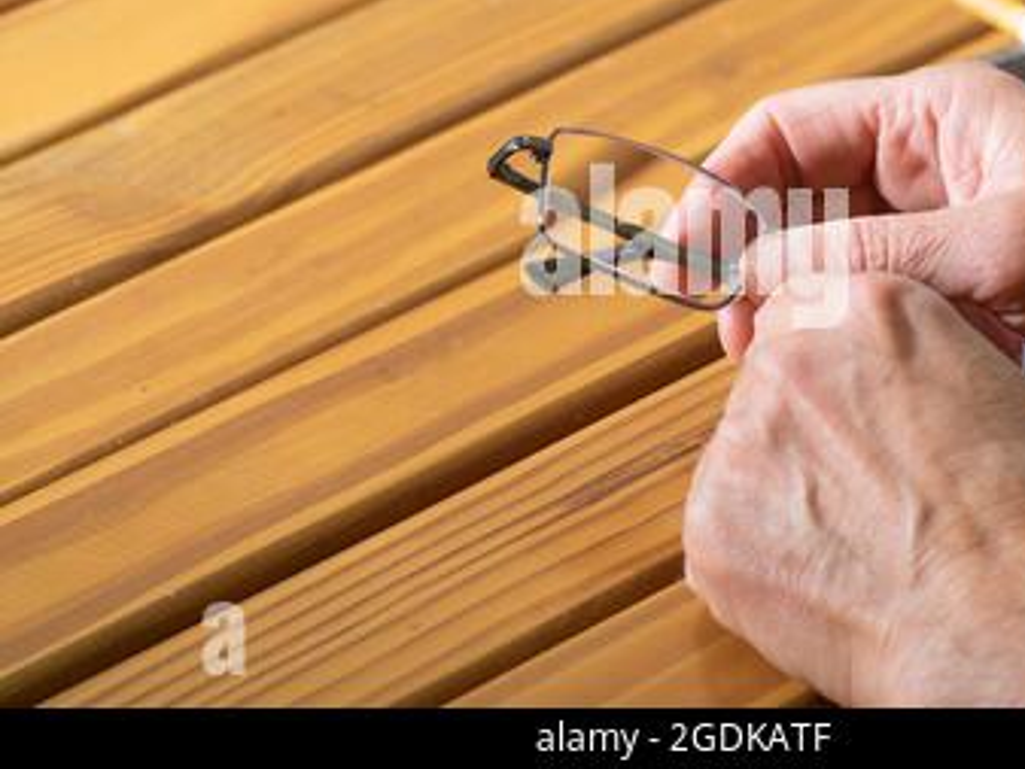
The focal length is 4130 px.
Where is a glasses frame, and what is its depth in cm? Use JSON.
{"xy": [606, 220], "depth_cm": 95.5}
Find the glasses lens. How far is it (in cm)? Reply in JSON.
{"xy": [646, 217], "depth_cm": 103.1}
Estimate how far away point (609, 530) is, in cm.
93.7
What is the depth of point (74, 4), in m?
1.135
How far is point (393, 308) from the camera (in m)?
1.008
